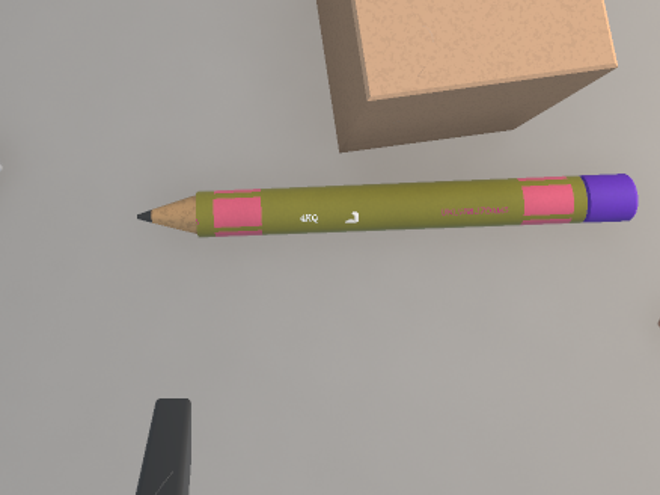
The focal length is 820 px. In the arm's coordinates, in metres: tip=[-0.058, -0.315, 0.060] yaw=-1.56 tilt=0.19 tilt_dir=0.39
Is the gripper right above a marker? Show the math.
Marker: pixel (403, 205)
Spot straight below the gripper: (368, 358)
Offset right in the image ≈ 0.010 m
Offset up in the image ≈ 0.045 m
Image right, in the arm's axes = (cos(yaw), sin(yaw)) = (cos(-1.56), sin(-1.56)) = (0.011, -1.000)
Image up, in the arm's axes = (-sin(yaw), cos(yaw)) = (1.000, 0.011)
Move = offset right × image right + offset up × image up = 0.010 × (0.011, -1.000) + 0.045 × (1.000, 0.011) = (0.045, -0.010) m
New position = tip + move = (-0.058, -0.315) + (0.045, -0.010) = (-0.013, -0.325) m
Distance to move = √(0.045² + (-0.010)²) = 0.046 m
Lined up (within 0.02 m)? 0.046 ≥ 0.02, so no
